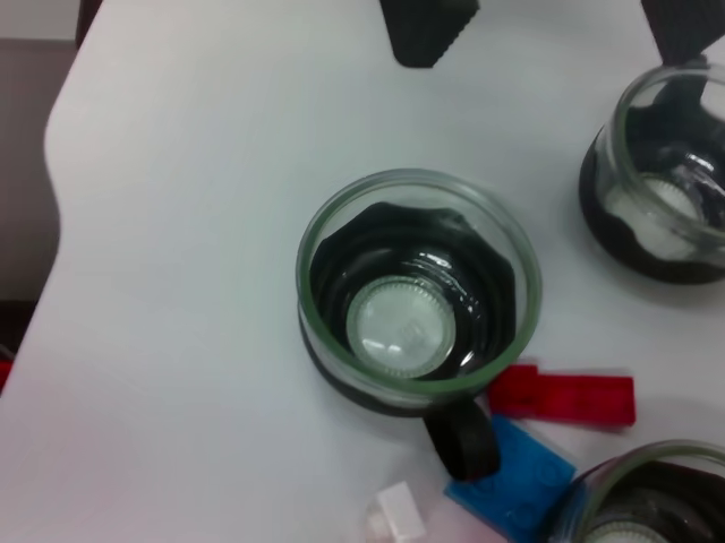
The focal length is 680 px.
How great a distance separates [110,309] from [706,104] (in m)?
0.239

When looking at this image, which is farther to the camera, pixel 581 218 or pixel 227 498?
pixel 581 218

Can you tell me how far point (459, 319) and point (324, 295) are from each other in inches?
2.03

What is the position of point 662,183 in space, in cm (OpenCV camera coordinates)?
(12.2, -3.7, 28.8)

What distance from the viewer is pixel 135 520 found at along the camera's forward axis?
0.218 metres

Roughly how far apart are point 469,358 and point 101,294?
134mm

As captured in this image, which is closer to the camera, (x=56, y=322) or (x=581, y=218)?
(x=56, y=322)

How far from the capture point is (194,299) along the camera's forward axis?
252 millimetres

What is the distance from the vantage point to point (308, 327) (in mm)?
206

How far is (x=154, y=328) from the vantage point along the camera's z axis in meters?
0.246

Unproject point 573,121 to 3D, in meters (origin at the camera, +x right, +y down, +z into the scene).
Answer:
(0.090, -0.067, 0.304)

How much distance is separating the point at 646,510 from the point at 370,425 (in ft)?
0.299

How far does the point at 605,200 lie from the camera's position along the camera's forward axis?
0.254m

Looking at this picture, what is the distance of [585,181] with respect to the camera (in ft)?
0.883

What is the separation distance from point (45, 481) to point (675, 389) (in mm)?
219

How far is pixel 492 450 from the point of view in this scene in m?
0.209

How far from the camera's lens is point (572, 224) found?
280 millimetres

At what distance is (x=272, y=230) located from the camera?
0.267 m

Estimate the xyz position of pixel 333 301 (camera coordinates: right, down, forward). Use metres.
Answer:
(-0.013, 0.010, 0.244)

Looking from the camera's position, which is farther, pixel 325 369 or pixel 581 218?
pixel 581 218

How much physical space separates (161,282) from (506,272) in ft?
0.410
